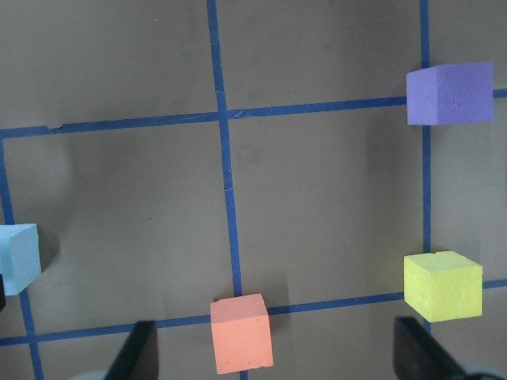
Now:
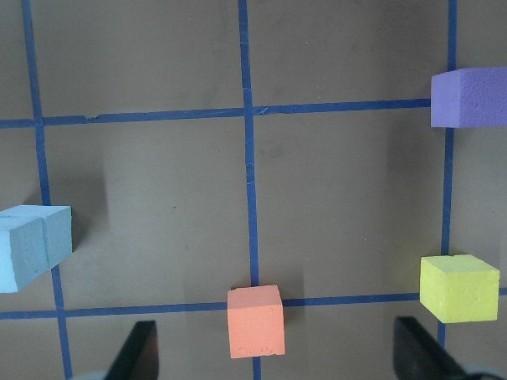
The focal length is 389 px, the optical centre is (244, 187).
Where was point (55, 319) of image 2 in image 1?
[26, 345]
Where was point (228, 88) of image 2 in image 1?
[201, 92]
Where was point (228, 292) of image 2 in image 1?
[211, 304]
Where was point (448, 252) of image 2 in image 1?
[430, 249]
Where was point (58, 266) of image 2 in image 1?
[26, 289]
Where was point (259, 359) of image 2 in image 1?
[247, 373]
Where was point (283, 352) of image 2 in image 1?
[271, 364]
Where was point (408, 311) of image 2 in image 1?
[395, 312]
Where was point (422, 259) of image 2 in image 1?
[405, 258]
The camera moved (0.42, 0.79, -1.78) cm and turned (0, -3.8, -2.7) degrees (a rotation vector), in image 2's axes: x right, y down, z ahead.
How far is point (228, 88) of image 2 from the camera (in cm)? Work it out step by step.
Match in image 1: (201, 92)
Lens distortion: small
With the camera's turn undone = (201, 92) rotated by (0, 3.8, 2.7) degrees = (231, 91)
Shift in x = 231 - 228 = 3 px, too small to triangulate
Depth ~ 44.6 cm
